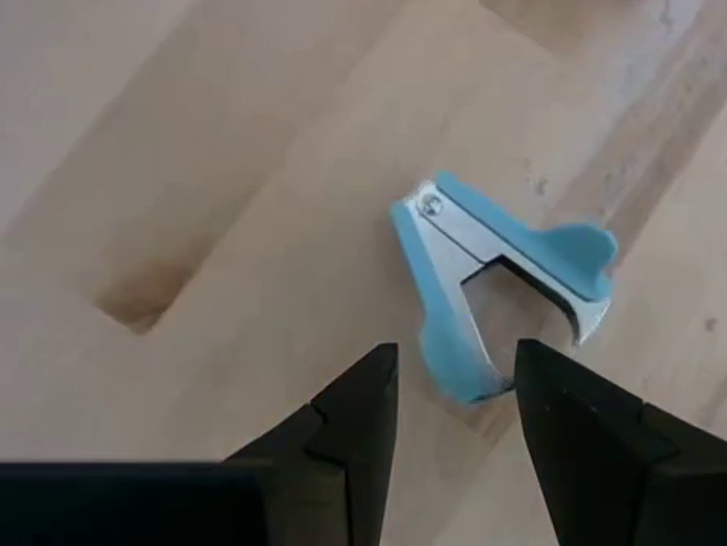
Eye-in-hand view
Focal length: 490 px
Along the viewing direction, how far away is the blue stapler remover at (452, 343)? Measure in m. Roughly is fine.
0.11 metres
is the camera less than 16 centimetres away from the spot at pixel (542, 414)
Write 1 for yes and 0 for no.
1
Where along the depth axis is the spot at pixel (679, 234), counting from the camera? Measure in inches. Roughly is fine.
5 inches
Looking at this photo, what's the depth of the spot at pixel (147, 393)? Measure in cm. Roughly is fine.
13 centimetres
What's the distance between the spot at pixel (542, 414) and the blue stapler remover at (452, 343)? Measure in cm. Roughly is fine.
3 centimetres
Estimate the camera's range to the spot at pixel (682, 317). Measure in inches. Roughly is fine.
5 inches
